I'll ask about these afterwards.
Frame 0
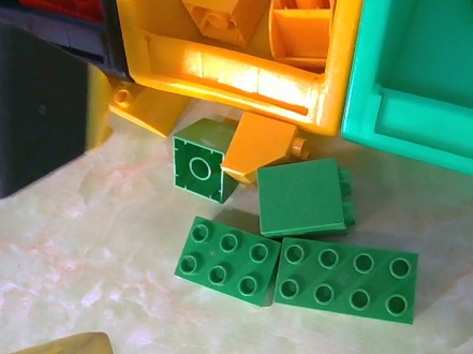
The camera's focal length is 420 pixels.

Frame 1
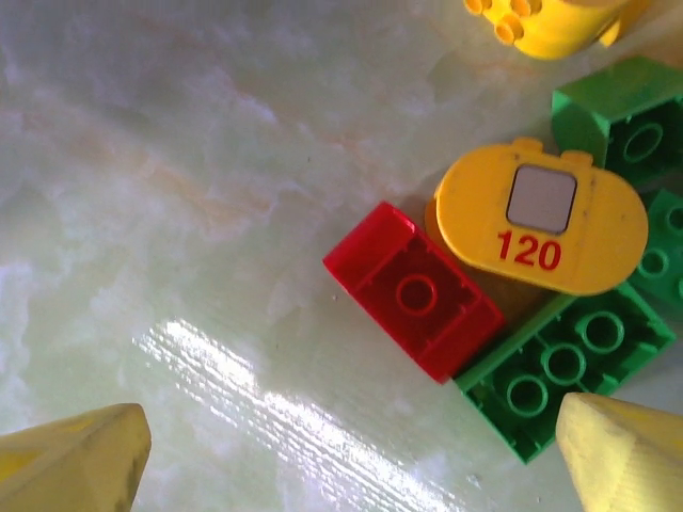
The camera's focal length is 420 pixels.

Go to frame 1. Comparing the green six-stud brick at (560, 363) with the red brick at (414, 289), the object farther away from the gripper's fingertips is the green six-stud brick.
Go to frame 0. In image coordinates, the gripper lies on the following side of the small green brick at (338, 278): left.
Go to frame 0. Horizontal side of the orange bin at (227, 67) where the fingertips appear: right
